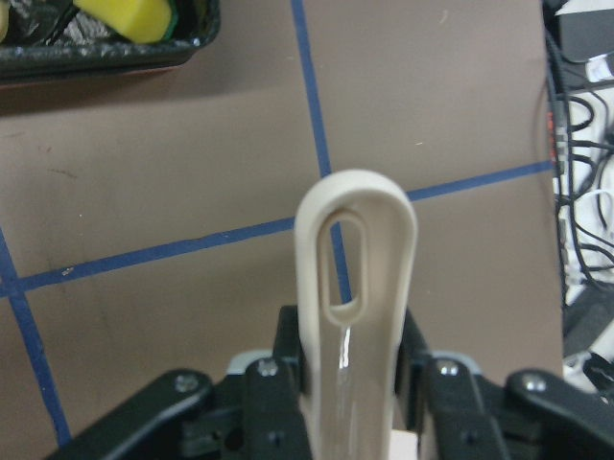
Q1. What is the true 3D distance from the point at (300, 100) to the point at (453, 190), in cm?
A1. 16.7 cm

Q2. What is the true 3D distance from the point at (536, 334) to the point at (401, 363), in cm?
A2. 39.4 cm

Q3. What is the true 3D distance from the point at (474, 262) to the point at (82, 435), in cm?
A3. 40.1 cm

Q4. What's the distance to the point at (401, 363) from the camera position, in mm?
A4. 137 mm

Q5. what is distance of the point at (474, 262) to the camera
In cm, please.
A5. 43.2 cm

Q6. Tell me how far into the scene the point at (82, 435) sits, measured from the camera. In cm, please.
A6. 8.6 cm

